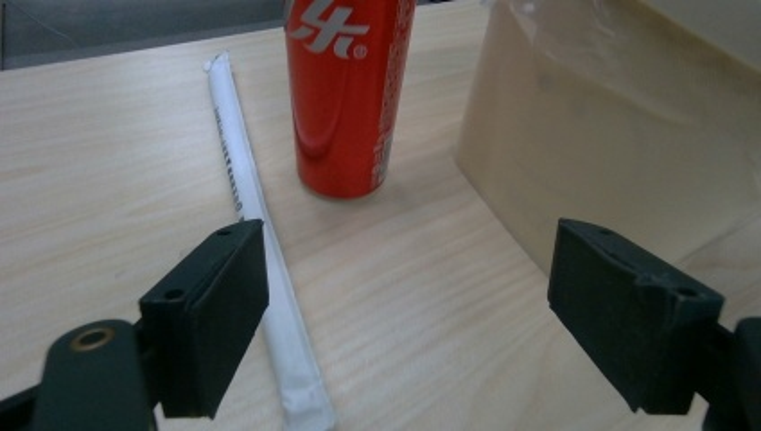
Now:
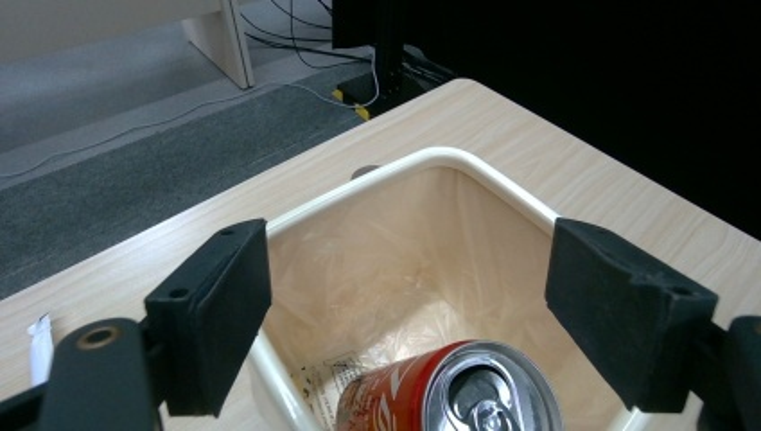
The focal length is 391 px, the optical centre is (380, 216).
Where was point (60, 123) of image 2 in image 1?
[161, 27]
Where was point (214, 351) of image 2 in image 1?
on the gripper
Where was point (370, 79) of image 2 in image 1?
hidden
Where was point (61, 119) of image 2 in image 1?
[163, 24]
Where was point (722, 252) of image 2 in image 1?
out of view
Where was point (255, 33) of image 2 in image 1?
out of view
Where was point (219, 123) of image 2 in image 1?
hidden
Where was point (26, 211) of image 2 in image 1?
hidden
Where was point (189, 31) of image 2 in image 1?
out of view
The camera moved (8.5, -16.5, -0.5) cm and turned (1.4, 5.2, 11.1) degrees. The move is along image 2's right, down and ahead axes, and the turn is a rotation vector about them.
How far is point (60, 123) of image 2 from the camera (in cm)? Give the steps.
Match in image 1: (161, 27)
Lens distortion: small
With the camera's turn undone = (161, 27) rotated by (-1.4, -5.2, -11.1) degrees = (81, 79)
Disparity in y = 79 - 123 = -44 px
Pixels from centre = 79 - 216 = -137 px
Depth = (focal length × move down - pixels from centre × move ahead) / disparity = (391 × (-16.5) - (-137) × (-0.5)) / (-44) = (-6451.5 - 68.5) / (-44) = -6520 / (-44) = 148.2 cm
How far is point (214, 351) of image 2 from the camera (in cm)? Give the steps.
Match in image 1: it moves with the camera, so can't triangulate
Depth by eye ≈ 7.0 cm
